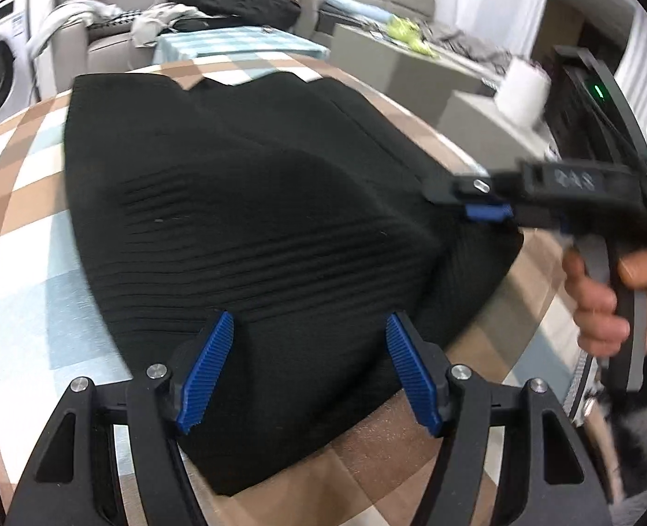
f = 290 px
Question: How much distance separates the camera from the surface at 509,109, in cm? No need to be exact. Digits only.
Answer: 46

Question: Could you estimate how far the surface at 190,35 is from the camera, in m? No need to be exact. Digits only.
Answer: 0.88

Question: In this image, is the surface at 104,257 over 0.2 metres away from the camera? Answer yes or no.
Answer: no

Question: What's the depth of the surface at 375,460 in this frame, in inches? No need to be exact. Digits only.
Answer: 5

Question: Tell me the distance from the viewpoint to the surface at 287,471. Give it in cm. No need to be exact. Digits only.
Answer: 11

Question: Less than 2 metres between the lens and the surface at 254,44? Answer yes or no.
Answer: yes

